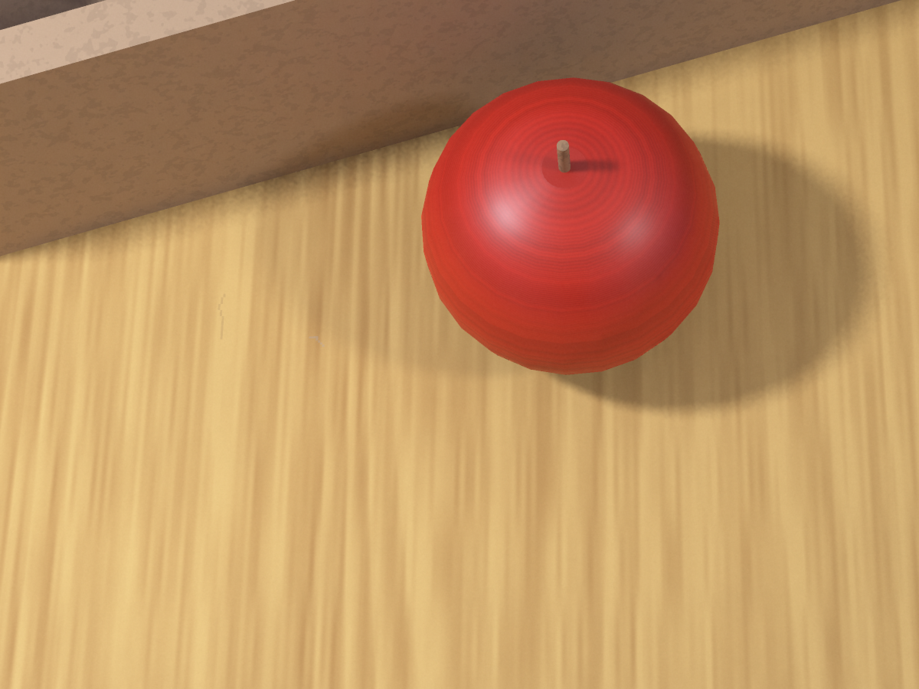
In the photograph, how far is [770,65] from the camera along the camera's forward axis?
443 mm

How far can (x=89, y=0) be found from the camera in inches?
18.28

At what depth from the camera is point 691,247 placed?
0.379m

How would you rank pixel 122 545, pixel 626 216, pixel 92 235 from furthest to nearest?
1. pixel 92 235
2. pixel 122 545
3. pixel 626 216

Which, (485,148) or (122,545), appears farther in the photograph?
(122,545)

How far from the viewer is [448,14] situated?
396 mm

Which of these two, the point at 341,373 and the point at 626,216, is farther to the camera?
the point at 341,373

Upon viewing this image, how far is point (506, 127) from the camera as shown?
380 mm

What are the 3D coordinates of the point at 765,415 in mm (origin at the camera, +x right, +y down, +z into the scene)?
(71, 16, 412)

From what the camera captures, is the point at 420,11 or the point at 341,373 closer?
the point at 420,11

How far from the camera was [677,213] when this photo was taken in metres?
0.375

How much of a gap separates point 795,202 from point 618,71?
5.4 centimetres

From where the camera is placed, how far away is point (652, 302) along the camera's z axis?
377 millimetres

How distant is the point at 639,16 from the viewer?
0.419m

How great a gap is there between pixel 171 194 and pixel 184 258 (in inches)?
0.63

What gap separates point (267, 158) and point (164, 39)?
0.209 ft

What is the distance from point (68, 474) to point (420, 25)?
13.4cm

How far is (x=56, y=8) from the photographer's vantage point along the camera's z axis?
46.4 centimetres

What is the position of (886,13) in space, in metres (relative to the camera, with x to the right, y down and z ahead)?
(0.106, -0.083, 0.445)

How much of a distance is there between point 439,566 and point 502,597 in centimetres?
1.6

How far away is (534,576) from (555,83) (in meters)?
0.111

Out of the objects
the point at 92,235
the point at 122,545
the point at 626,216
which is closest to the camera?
the point at 626,216

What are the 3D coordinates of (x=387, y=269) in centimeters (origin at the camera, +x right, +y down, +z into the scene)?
(-1.8, -1.8, 43.4)
